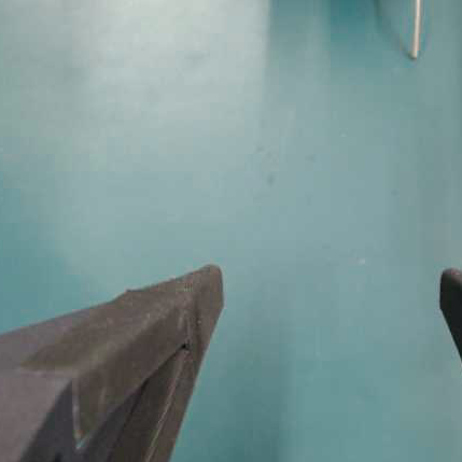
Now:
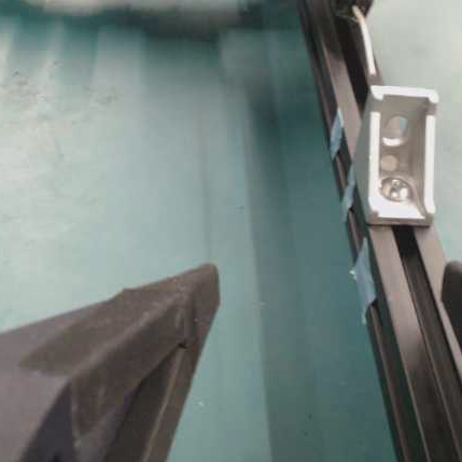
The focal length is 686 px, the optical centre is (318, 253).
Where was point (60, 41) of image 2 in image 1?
out of view
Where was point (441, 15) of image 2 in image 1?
out of view
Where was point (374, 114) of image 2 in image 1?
out of view
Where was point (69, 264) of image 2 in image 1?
[393, 135]
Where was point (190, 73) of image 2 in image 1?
out of view
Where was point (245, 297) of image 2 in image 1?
out of view
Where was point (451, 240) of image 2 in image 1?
out of view
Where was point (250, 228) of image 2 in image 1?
out of view
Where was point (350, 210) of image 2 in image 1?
out of view
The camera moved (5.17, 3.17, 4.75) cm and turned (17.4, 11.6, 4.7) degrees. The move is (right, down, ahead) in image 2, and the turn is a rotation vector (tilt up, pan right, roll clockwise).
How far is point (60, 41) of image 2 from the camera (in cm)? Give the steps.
In image 1: out of view, so can't triangulate
Depth ≈ 30.1 cm
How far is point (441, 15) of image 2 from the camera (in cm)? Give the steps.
In image 1: out of view, so can't triangulate
Depth ≈ 38.2 cm
